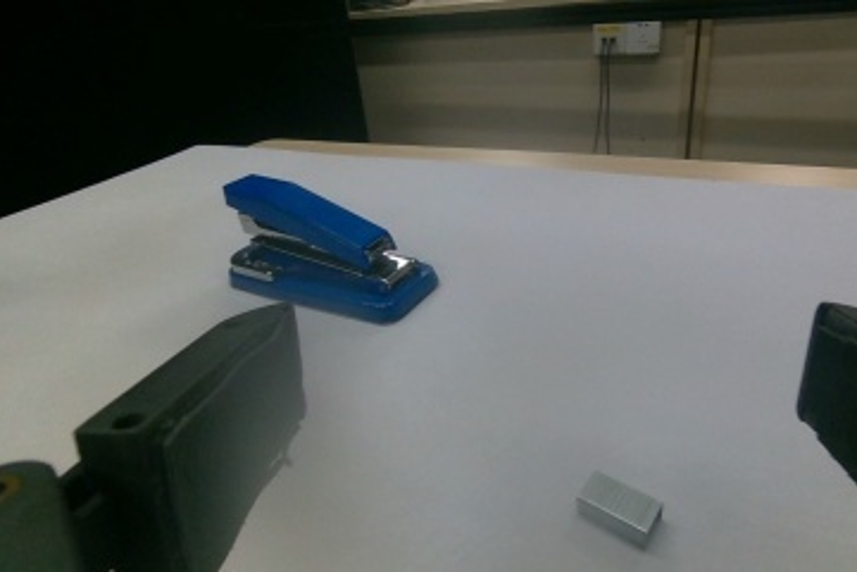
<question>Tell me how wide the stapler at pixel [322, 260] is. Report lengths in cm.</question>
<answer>about 5.7 cm</answer>
